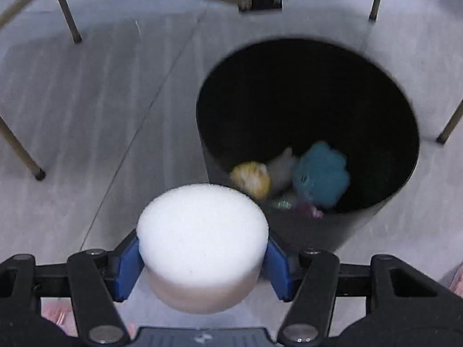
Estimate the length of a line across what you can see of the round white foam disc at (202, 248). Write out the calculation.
Physical size ~ 5.1 cm
Endpoints: (141, 257), (268, 239)
Apparent size = sqrt((268 - 141)**2 + (257 - 239)**2) = 128 px
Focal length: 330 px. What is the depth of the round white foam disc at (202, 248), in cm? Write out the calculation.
Distance = focal length * physical size / apparent size = 330 * 5.1 / 128 = 13.1 cm
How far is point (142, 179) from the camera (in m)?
0.587
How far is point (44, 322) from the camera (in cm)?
5.9
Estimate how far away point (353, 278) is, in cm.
9.4
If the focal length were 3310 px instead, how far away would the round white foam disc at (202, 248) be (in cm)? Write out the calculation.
Distance = focal length * physical size / apparent size = 3310 * 5.1 / 128 = 131.9 cm
